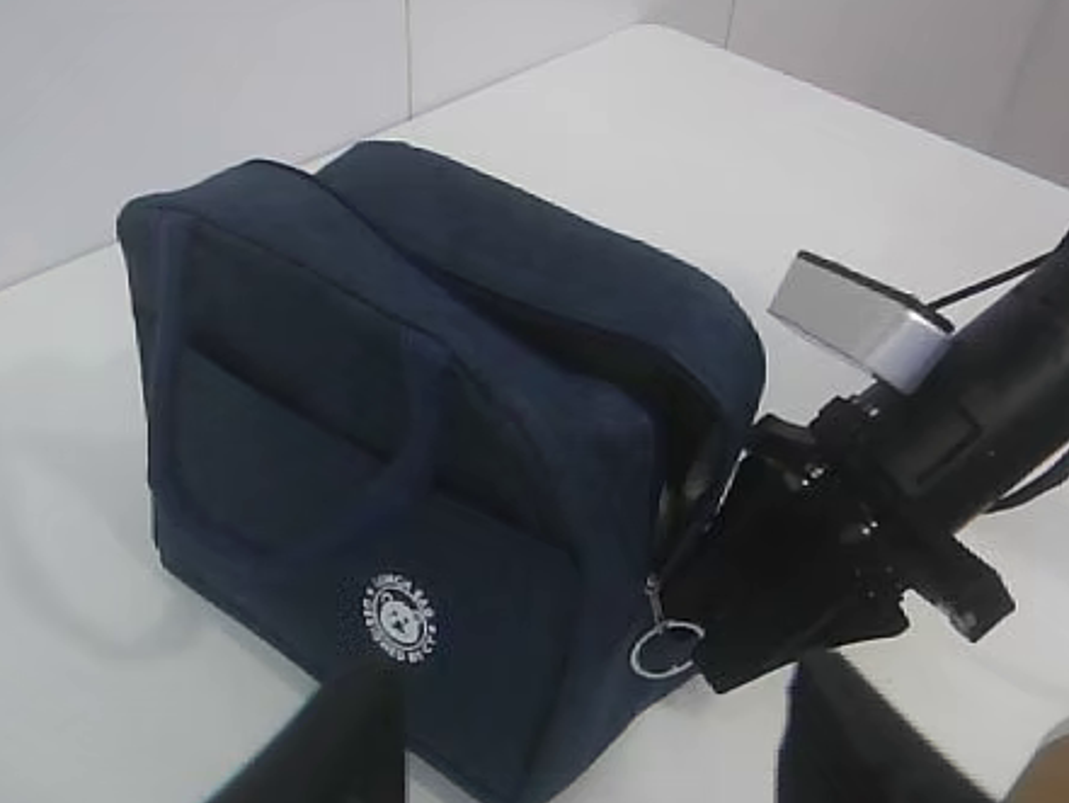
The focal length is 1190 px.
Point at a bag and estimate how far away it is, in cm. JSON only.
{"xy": [449, 411], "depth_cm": 37.4}
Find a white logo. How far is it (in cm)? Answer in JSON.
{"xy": [401, 617], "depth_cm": 43.4}
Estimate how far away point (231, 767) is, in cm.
46.0
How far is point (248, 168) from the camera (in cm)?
43.4
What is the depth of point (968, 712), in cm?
50.2
